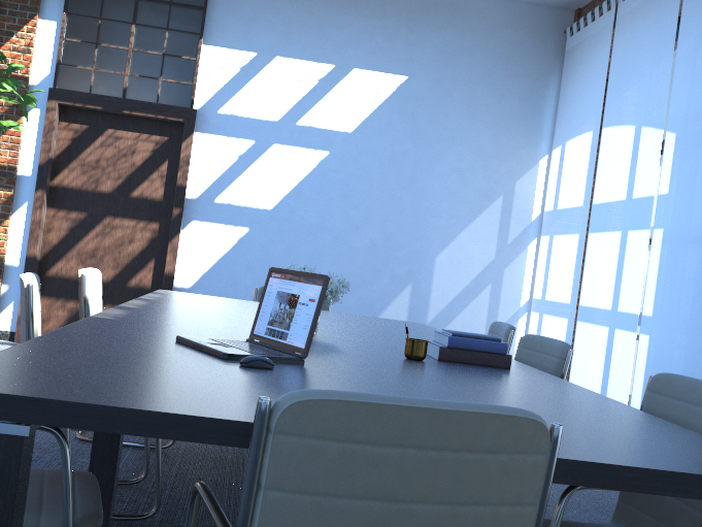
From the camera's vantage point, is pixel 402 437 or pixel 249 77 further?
pixel 249 77

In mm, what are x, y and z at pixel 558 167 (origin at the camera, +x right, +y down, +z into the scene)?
(2008, -930, 8876)

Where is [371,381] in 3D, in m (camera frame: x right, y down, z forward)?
(0.06, 0.34, 2.62)

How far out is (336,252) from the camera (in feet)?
29.5

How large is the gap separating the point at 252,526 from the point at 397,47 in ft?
26.2

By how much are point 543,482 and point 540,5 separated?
8.29 meters

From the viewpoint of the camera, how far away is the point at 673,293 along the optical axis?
6.15 meters

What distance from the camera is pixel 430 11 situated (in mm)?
9082

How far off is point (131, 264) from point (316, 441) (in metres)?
7.66

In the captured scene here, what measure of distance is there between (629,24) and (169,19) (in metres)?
4.23

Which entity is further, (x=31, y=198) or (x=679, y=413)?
(x=31, y=198)

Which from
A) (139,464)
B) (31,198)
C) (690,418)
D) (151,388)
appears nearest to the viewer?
(151,388)

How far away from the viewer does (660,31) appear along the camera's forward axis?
693 cm

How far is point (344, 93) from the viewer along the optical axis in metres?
8.99

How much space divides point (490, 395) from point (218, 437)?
1.15 metres

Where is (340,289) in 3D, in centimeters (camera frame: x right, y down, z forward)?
(-4, 11, 396)

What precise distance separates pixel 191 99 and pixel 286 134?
0.97 metres

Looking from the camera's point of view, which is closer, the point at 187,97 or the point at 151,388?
the point at 151,388

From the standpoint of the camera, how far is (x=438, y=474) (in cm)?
153

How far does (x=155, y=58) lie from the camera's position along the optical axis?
8.74 metres

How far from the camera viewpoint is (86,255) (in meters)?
8.79

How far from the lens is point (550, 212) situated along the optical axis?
891 centimetres

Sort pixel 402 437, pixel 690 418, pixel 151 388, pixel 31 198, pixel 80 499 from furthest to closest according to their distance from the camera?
pixel 31 198 → pixel 690 418 → pixel 80 499 → pixel 151 388 → pixel 402 437
